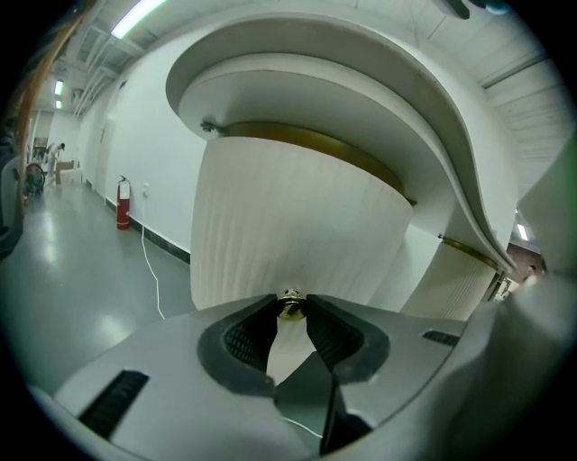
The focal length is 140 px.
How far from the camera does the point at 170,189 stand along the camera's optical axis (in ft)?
2.422

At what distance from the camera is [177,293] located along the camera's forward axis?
607mm

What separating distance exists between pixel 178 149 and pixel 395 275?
1574mm

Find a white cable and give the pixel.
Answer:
[148,263]

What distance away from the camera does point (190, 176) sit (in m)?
0.701

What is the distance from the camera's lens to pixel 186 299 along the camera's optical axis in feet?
1.983

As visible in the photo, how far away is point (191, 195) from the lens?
72.8 cm

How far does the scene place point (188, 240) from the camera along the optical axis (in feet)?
2.660

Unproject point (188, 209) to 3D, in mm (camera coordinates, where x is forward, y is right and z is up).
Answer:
(752, -645, 128)

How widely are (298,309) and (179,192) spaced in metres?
1.015

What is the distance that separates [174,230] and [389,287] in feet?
4.874

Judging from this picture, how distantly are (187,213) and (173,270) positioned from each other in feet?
1.311

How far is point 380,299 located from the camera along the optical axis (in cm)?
71.5

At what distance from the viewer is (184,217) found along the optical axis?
770 millimetres

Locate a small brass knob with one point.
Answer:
[290,309]

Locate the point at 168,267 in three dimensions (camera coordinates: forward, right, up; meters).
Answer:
(0.731, -0.831, -0.265)

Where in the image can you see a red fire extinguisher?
[123,203]
